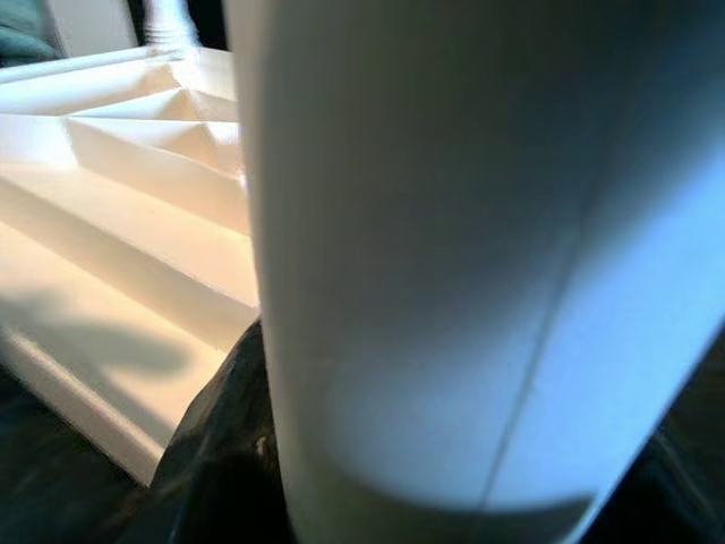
Between the spot at pixel (x=525, y=160) and the spot at pixel (x=198, y=398), the one more in the foreground is the spot at pixel (x=525, y=160).
distance from the spot at pixel (x=198, y=398) to the spot at pixel (x=662, y=119) is roughly 0.07 m
The z-distance from the camera to the spot at pixel (x=662, y=119) is 0.04 m.
